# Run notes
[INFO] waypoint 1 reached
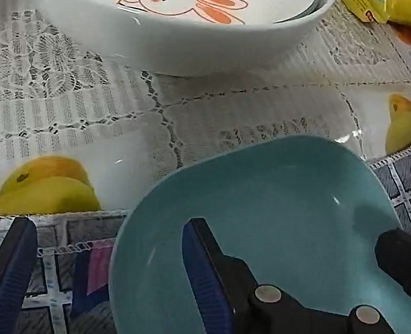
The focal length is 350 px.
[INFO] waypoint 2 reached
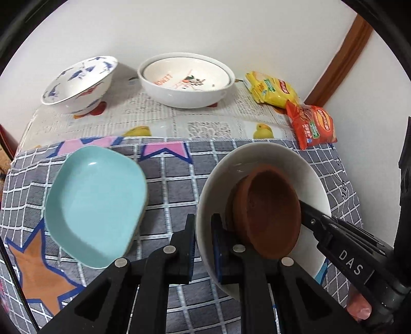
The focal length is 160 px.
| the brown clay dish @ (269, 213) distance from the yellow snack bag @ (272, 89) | 34.1 centimeters |
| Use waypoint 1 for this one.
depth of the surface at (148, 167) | 16.2 centimeters |
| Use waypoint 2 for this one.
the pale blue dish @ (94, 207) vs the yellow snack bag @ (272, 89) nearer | the pale blue dish |
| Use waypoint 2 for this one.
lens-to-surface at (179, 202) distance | 21.0 centimeters |
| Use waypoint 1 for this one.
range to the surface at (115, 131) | 16.9 centimeters |
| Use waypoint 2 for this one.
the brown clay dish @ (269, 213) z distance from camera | 12.5 centimeters |
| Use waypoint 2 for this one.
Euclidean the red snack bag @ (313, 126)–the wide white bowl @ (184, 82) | 32.3 centimeters |
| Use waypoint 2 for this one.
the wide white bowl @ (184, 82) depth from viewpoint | 31.7 centimeters |
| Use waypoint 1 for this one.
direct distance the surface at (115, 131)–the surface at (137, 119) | 1.4 centimeters |
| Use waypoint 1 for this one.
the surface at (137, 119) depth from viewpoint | 17.6 centimeters |
